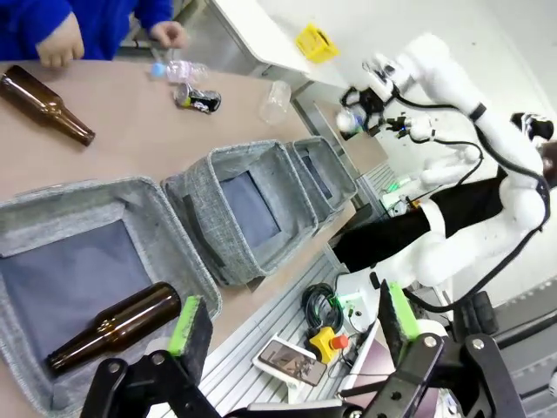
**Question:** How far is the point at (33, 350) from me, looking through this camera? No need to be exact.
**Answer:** About 26 cm from the camera.

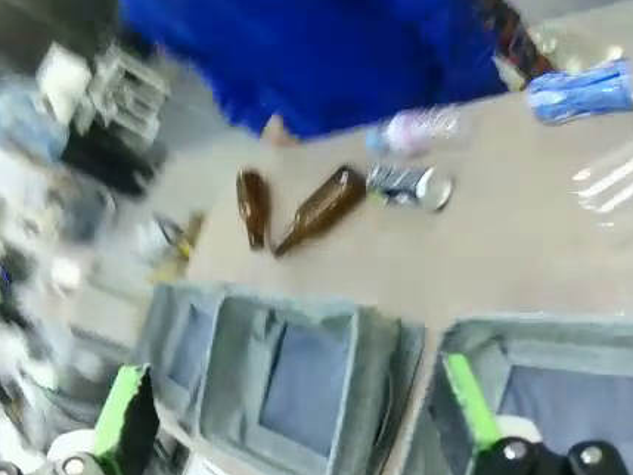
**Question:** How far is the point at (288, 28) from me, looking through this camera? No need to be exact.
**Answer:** About 78 cm from the camera.

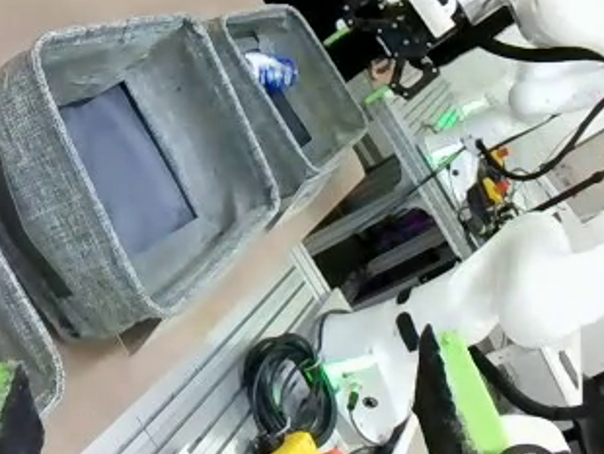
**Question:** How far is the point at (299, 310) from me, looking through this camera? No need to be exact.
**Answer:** About 108 cm from the camera.

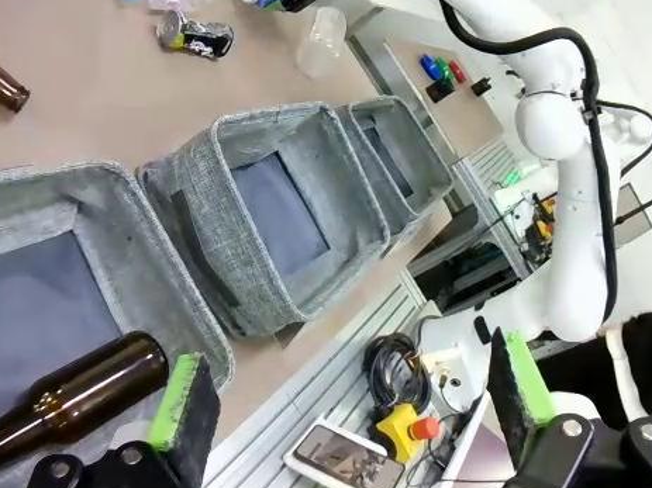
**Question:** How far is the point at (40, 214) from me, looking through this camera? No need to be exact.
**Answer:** About 41 cm from the camera.

